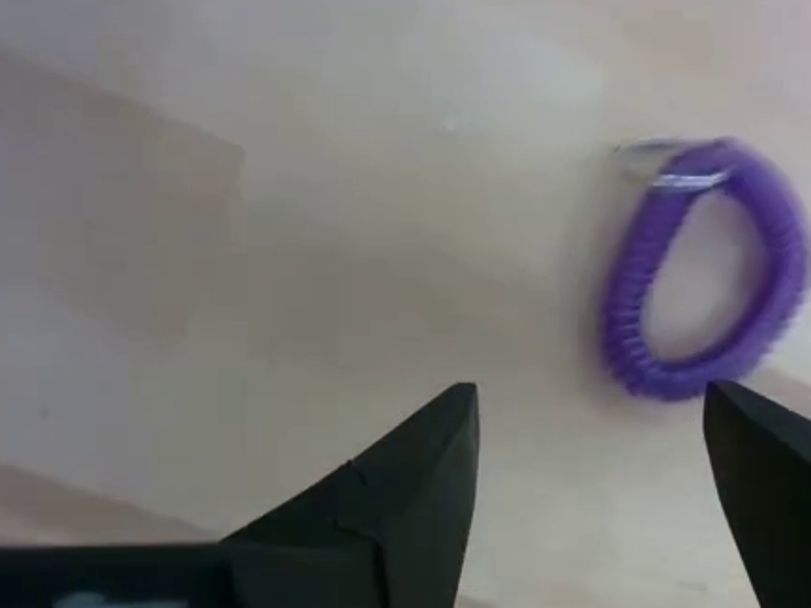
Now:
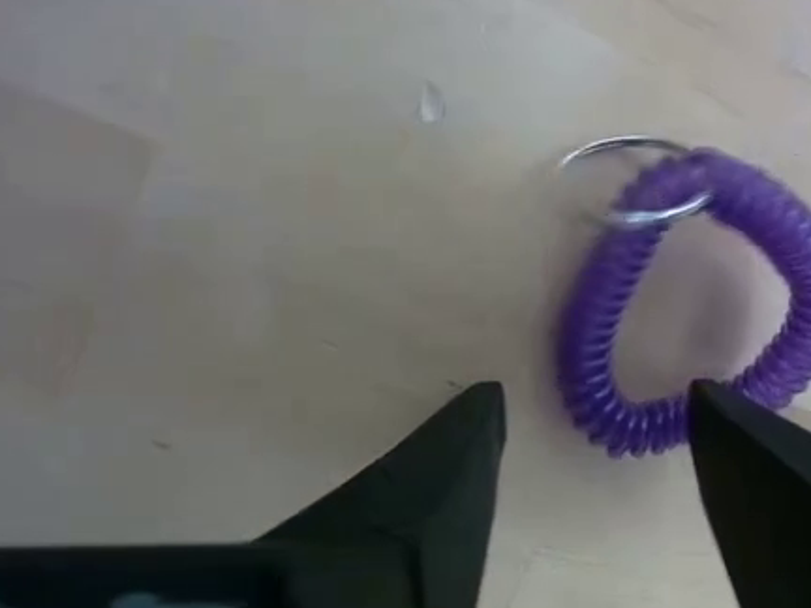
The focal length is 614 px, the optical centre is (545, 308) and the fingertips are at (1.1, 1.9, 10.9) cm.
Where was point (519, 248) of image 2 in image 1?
[540, 229]
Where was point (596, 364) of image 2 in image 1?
[631, 328]
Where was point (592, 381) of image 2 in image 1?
[628, 342]
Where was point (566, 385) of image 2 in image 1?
[606, 345]
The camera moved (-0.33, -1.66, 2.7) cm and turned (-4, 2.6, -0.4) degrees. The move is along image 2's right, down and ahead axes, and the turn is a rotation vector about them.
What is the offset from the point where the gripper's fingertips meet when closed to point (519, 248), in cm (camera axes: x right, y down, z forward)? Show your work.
Same point in image 1: (540, 229)
Lens distortion: small
With the camera's turn undone = (540, 229) rotated by (4, -2.6, 0.4) degrees = (513, 185)
Disparity in y = 185 − 248 = -63 px
Pixels from centre = 185 − 308 = -123 px
Depth = (focal length × move down − pixels from centre × move ahead) / disparity = (614 × (-1.66) − (-123) × 2.7) / (-63) = (-1019.24 − (-332.1)) / (-63) = -687.14 / (-63) = 10.9 cm
Right of the camera = (x − centre x) × depth / focal length = (519 − 545) × 10.9 / 614 = -0.5 cm
Down from the camera = (y − centre y) × depth / focal length = (248 − 308) × 10.9 / 614 = -1.1 cm
Offset = (right, down, depth) − fingertips = (-0.5, -1.1, 10.9) − (1.1, 1.9, 10.9) = (-1.6, -3.0, 0.0) cm
If I closed now, would that point be between the fingertips? no
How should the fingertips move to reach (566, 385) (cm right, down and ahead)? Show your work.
Same point in image 1: (606, 345)
Lens distortion: small
With the camera's turn undone = (606, 345) rotated by (4, -2.6, 0.4) degrees = (578, 302)
Disparity in y = 302 − 385 = -83 px
Pixels from centre = 302 − 308 = -6 px
Depth = (focal length × move down − pixels from centre × move ahead) / disparity = (614 × (-1.66) − (-6) × 2.7) / (-83) = (-1019.24 − (-16.2)) / (-83) = -1003.04 / (-83) = 12.1 cm
Right of the camera = (x − centre x) × depth / focal length = (566 − 545) × 12.1 / 614 = 0.4 cm
Down from the camera = (y − centre y) × depth / focal length = (385 − 308) × 12.1 / 614 = 1.5 cm
Offset = (right, down, depth) − fingertips = (0.4, 1.5, 12.1) − (1.1, 1.9, 10.9) = (-0.7, -0.4, 1.2) cm
If I closed now, would that point be between the fingertips? maybe
